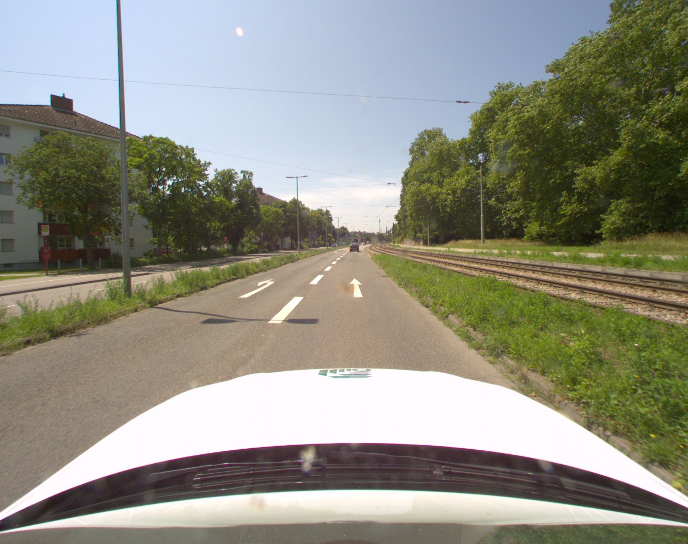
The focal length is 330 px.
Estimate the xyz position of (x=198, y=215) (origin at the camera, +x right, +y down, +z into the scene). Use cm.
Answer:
(-1721, -666, 3804)

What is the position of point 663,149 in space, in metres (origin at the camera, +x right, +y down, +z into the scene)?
(23.99, -9.07, 24.08)

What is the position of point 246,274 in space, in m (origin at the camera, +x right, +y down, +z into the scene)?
(-4.61, 0.10, 15.33)

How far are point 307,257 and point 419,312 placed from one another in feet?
94.3

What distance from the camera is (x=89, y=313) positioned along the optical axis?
6.62m

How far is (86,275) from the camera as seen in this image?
19.9 m

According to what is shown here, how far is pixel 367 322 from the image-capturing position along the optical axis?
21.3 feet

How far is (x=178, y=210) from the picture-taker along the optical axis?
33974mm

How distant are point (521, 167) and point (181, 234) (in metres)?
36.6

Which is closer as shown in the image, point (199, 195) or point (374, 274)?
point (374, 274)

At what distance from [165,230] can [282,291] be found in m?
28.0

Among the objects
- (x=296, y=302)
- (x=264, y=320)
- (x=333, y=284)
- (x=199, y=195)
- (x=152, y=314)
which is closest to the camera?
(x=264, y=320)

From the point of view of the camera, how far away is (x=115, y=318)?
273 inches

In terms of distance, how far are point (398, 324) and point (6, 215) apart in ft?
135

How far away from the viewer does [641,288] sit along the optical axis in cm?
900

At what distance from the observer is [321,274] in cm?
1641

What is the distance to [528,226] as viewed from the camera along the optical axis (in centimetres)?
4568

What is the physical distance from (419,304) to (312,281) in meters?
6.24

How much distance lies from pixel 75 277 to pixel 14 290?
576cm

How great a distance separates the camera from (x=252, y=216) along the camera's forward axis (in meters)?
50.7

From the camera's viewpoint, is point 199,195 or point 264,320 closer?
point 264,320

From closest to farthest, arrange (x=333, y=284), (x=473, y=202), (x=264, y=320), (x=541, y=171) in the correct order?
(x=264, y=320) < (x=333, y=284) < (x=541, y=171) < (x=473, y=202)

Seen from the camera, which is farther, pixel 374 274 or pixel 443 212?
pixel 443 212
